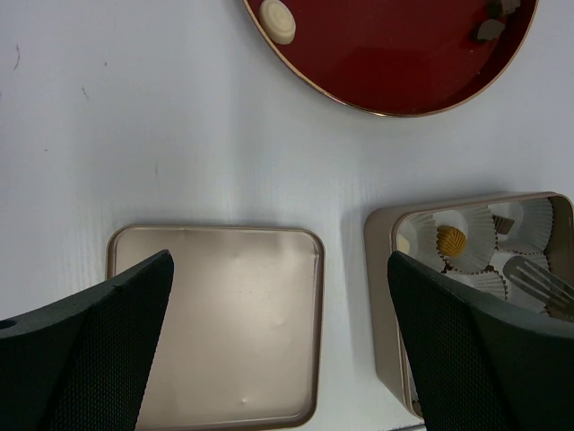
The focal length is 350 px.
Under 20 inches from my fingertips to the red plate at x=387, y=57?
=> yes
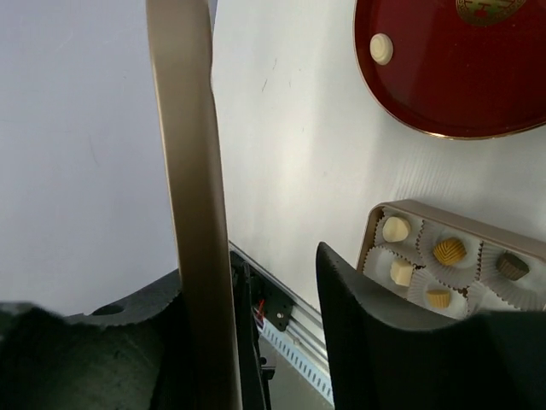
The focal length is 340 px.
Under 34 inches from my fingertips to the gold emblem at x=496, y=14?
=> yes
